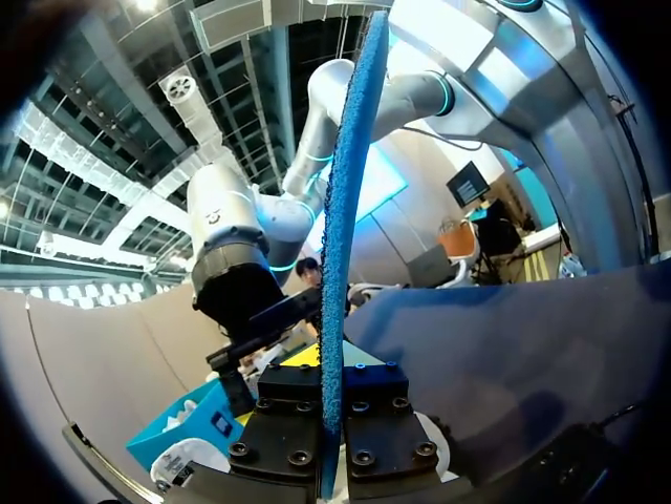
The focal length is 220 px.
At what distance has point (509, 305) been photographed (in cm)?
27.8

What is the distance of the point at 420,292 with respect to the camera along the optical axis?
0.647 meters

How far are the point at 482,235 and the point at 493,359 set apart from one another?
2.276 meters

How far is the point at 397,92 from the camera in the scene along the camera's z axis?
32.3 cm

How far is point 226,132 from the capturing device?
4.641 meters

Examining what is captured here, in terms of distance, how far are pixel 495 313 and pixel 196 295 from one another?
1.332 ft

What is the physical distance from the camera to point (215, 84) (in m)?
3.323

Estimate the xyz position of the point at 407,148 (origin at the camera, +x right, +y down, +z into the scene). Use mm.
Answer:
(873, -1290, 2309)

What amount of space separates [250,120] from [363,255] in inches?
202.05

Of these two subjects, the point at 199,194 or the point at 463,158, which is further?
the point at 463,158

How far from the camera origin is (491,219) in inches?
72.93

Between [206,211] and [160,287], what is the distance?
7.629 metres

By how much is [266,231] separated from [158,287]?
297.44 inches

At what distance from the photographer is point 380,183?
1.823 meters

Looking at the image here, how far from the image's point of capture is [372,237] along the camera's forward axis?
7.138 feet

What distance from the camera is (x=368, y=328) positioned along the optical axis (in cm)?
67.4

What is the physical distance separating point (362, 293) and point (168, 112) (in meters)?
5.277

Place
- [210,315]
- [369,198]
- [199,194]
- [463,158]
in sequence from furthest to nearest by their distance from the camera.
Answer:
1. [463,158]
2. [369,198]
3. [199,194]
4. [210,315]

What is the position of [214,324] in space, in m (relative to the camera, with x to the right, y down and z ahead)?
(-1.466, 0.829, 2.364)

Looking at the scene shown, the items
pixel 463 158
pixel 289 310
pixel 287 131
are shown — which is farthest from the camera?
pixel 287 131

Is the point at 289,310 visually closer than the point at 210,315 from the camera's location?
No

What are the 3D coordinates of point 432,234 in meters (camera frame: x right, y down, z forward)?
(0.989, -0.228, 2.064)

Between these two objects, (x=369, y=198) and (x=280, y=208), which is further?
(x=369, y=198)
